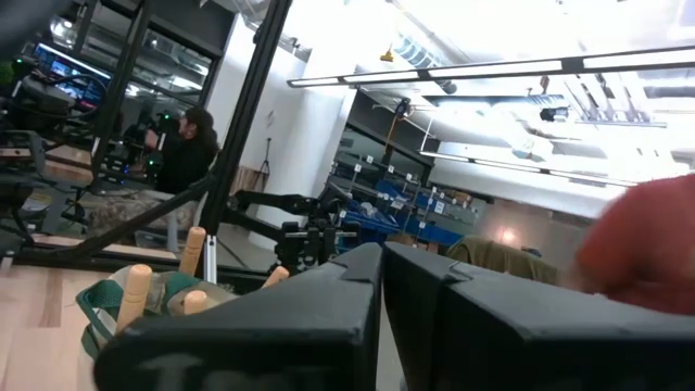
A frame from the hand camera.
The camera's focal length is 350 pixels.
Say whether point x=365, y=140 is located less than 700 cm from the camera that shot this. yes
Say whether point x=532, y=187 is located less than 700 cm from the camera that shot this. yes
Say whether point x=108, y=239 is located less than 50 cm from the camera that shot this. no
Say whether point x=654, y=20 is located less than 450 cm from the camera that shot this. yes
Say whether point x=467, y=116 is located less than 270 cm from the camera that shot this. no
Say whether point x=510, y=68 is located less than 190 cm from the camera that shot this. no
